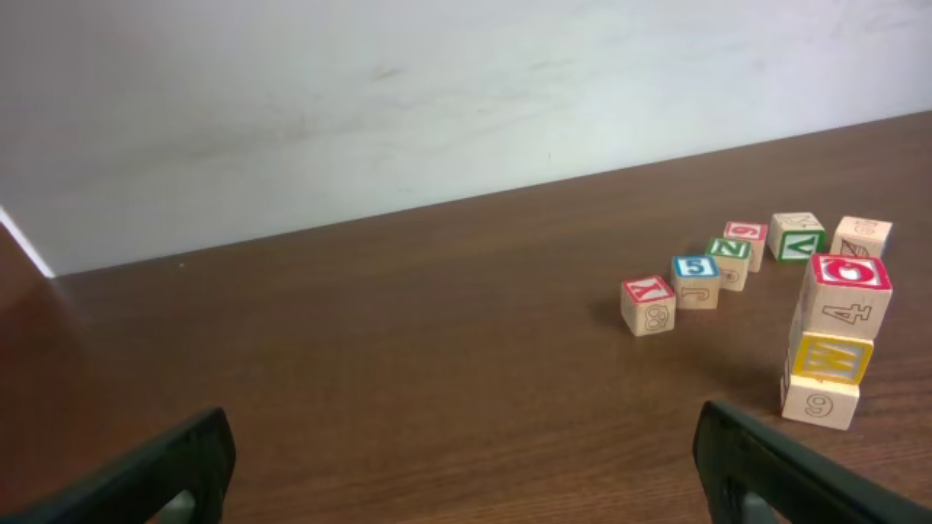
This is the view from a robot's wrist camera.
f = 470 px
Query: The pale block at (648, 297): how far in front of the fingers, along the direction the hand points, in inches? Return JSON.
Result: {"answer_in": 8.8}
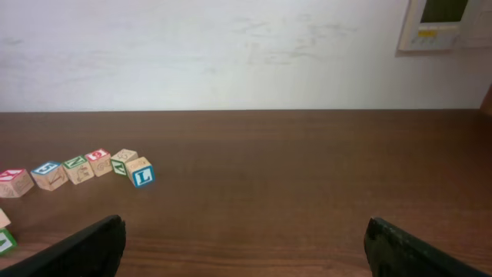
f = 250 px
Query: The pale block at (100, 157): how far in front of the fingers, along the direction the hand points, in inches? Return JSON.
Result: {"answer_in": 11.0}
